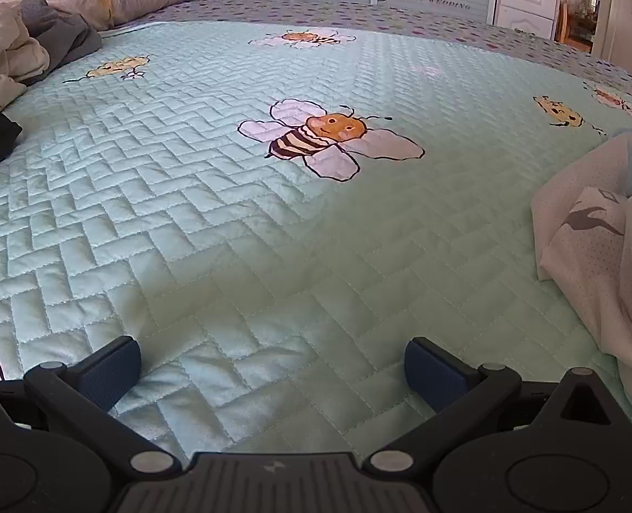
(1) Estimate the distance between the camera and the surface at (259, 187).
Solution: ~23.5 cm
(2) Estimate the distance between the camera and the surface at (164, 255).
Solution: ~18.4 cm
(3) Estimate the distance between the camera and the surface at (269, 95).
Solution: ~37.1 cm
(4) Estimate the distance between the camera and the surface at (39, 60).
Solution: ~42.2 cm
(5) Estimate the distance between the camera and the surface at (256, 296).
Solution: ~17.0 cm
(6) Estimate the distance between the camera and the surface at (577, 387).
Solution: ~7.7 cm
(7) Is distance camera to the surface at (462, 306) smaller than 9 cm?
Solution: no
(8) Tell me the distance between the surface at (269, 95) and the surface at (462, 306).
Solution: ~28.8 cm
